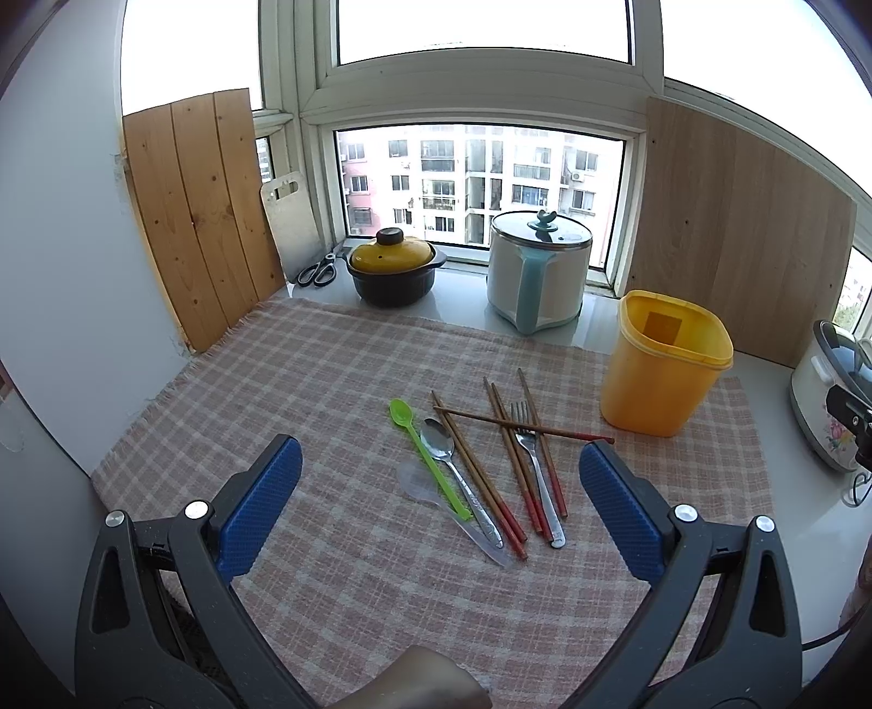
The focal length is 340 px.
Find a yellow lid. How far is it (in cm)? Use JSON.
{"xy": [392, 252], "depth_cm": 55.5}
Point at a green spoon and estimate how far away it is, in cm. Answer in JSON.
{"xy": [401, 412], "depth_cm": 39.7}
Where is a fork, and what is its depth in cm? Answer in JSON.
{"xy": [525, 437], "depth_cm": 36.9}
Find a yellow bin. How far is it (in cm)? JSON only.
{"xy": [640, 390], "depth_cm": 31.6}
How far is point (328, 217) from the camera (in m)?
0.753
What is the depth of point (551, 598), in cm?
22.3
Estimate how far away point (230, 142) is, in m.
0.438
